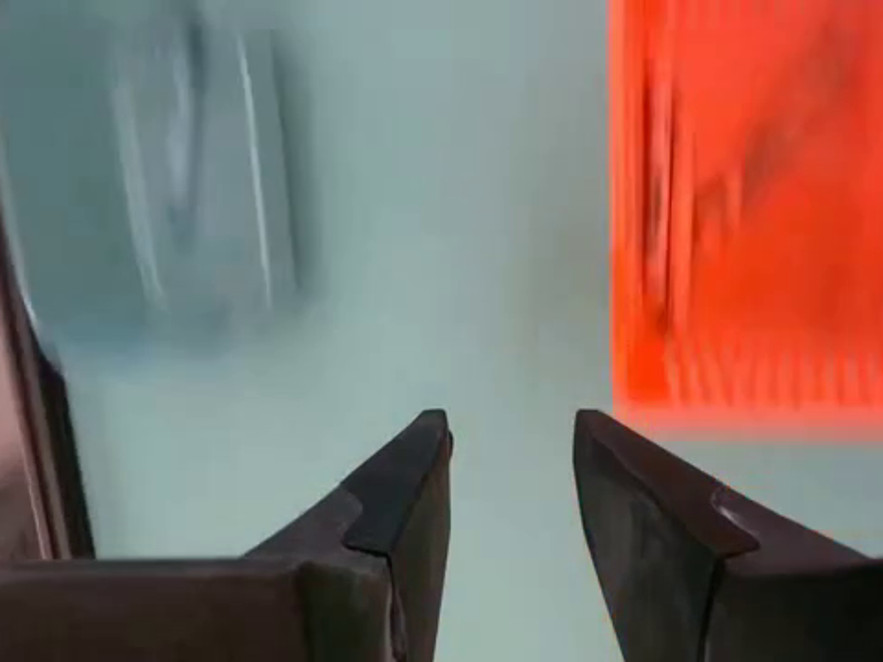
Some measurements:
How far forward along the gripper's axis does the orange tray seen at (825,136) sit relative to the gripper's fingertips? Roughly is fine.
Around 14cm.
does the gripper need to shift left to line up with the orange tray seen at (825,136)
No.
